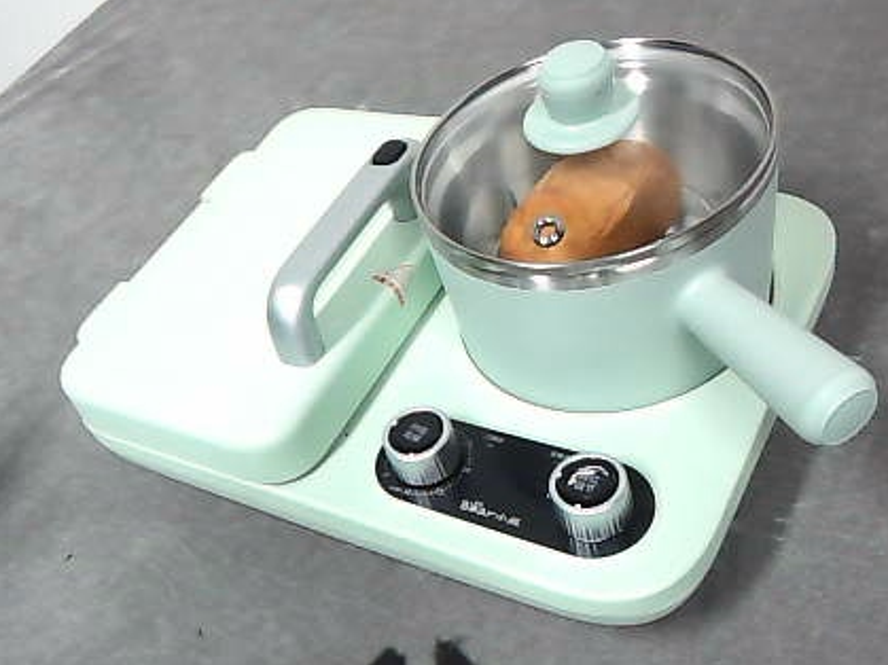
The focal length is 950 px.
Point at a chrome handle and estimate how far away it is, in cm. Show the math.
Location: (382, 178)
Edge pixels: (276, 349), (413, 144)
Size in the image = √((413 − 276)² + (349 − 144)²) = 247 px
True size ≈ 12.8 cm
Depth = focal length × true size / size in the image = 950 × 12.8 / 247 = 49.2 cm
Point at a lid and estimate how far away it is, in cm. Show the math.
Location: (675, 94)
Edge pixels: (422, 218), (770, 102)
Size in the image = √((770 − 422)² + (218 − 102)²) = 367 px
True size ≈ 15.2 cm
Depth = focal length × true size / size in the image = 950 × 15.2 / 367 = 39.3 cm
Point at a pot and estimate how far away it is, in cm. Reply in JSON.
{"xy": [622, 331], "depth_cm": 39.4}
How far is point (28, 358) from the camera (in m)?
0.677
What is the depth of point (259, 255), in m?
0.527
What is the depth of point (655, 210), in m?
0.412
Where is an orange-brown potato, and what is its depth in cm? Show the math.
Location: (613, 198)
Edge pixels: (502, 230), (680, 179)
Size in the image = √((680 − 502)² + (230 − 179)²) = 185 px
True size ≈ 8.0 cm
Depth = focal length × true size / size in the image = 950 × 8.0 / 185 = 41.1 cm
